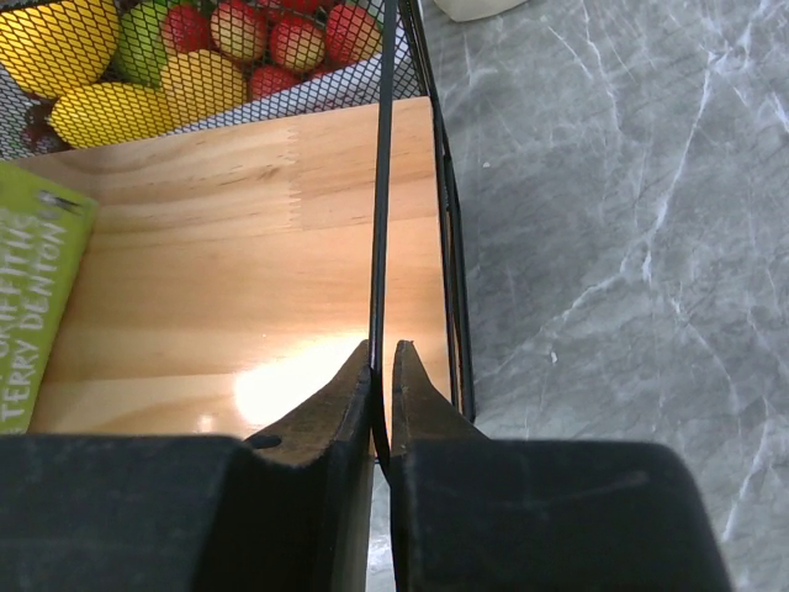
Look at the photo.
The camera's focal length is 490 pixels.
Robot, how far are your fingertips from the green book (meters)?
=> 0.171 m
